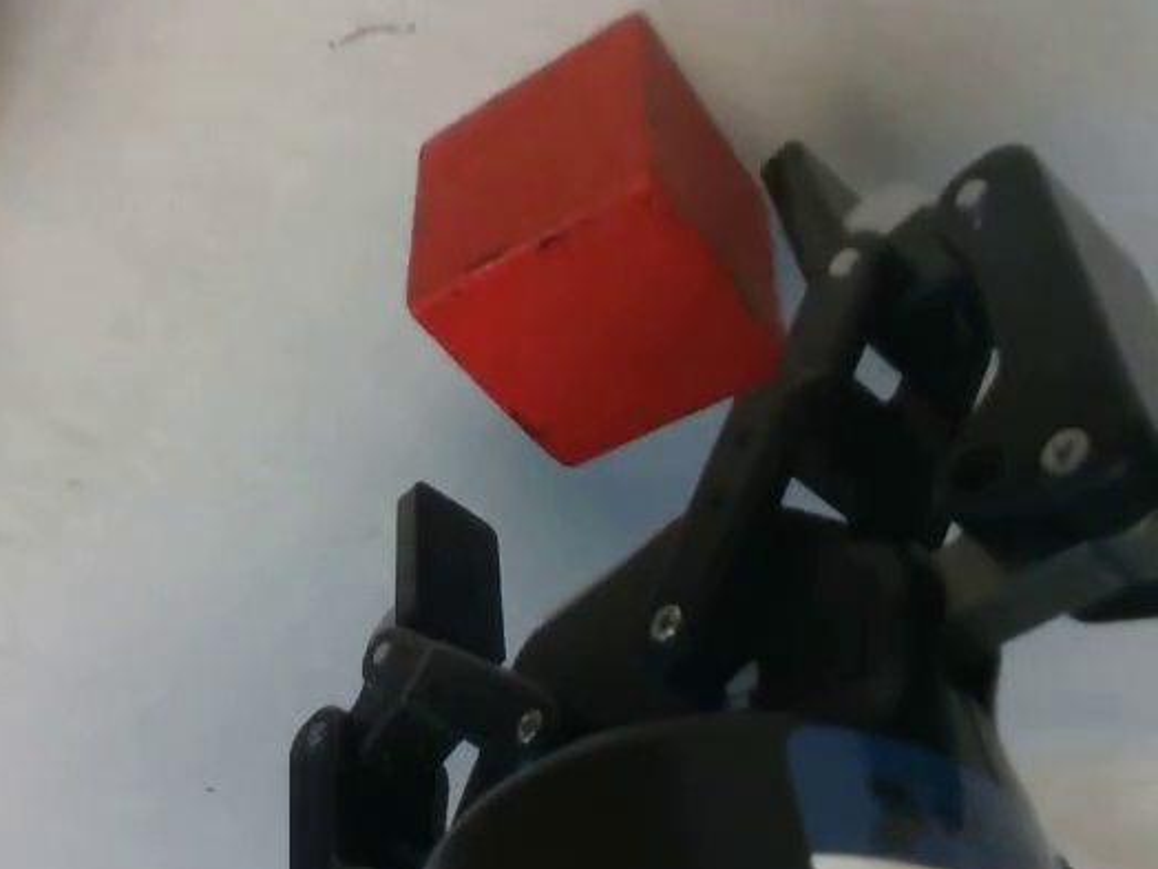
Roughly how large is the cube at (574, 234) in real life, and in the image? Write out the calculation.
Physical size ≈ 6.8 cm
Opposite edges: (487, 103), (692, 412)
Size in pixels = √((692 − 487)² + (412 − 103)²) = 371 px
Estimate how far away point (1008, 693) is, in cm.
39.0
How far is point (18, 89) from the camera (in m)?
0.253
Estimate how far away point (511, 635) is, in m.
0.380
